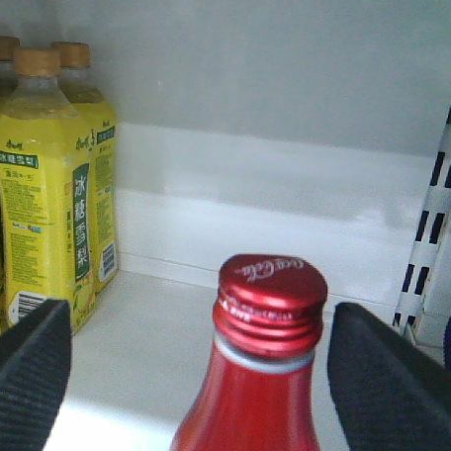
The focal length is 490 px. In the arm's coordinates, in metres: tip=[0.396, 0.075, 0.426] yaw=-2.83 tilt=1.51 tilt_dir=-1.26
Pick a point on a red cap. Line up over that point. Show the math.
Red cap: at (271, 296)
Going straight down, the gripper lands at: (197, 423)
Gap right in the image: about 0.015 m
Gap up in the image: about -0.002 m
Image right, in the arm's axes = (cos(yaw), sin(yaw)) = (cos(-2.83), sin(-2.83)) = (-0.952, -0.307)
Image up, in the arm's axes = (-sin(yaw), cos(yaw)) = (0.307, -0.952)
Move = gap right * image right + gap up * image up = 0.015 * (-0.952, -0.307) + (-0.002) * (0.307, -0.952) = (-0.015, -0.003) m
New position = tip + move = (0.396, 0.075) + (-0.015, -0.003) = (0.381, 0.072) m
Distance to move = sqrt((-0.015)^2 + (-0.003)^2) = 0.015 m
Lined up before moving (within 0.02 m)? 0.015 < 0.02, so yes
